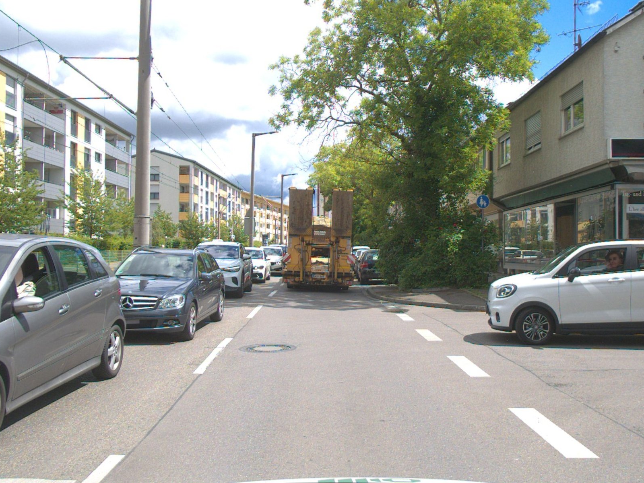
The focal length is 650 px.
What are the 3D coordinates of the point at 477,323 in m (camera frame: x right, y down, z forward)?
(3.17, 1.59, 13.21)

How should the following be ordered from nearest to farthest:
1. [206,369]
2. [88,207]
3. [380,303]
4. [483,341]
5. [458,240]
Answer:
[206,369], [483,341], [380,303], [458,240], [88,207]

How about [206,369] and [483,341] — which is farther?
[483,341]

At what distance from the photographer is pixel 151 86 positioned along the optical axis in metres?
20.7

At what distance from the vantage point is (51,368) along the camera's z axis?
19.7ft

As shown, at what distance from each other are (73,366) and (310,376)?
2.73m

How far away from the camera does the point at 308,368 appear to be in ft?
27.8

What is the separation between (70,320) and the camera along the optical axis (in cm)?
630

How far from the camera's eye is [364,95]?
940 inches

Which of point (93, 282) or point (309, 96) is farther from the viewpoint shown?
point (309, 96)

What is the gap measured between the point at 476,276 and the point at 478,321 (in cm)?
714

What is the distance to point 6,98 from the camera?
154 feet

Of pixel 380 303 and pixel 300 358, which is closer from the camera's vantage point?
pixel 300 358

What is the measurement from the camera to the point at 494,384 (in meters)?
7.32

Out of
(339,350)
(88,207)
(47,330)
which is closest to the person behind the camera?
(47,330)

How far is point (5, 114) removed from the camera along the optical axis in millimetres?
46914

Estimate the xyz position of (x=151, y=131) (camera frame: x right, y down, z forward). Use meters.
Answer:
(-5.39, -3.33, 20.67)

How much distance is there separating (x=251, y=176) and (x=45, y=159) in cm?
1770

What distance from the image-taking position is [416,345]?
33.9 ft

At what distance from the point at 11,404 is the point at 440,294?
627 inches

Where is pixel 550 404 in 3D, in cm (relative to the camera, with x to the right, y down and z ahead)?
(226, 153, 639)

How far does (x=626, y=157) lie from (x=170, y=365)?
42.2 feet

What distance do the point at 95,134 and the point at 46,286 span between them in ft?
205
